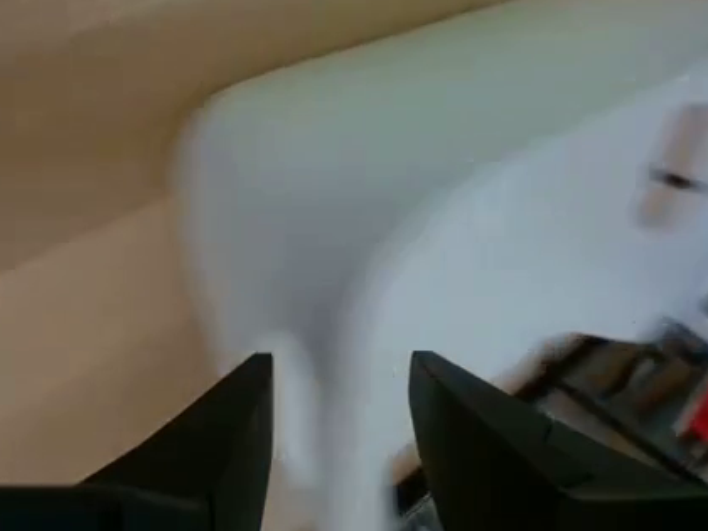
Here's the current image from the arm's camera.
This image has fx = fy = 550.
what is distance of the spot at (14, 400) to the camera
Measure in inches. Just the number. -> 5.7
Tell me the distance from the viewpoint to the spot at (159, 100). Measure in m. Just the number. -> 0.128
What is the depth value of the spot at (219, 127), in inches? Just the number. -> 5.1
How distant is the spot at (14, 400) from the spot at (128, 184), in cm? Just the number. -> 7.2
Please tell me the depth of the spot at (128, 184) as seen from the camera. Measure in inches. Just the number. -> 5.3
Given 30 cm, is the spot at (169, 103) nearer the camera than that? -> Yes
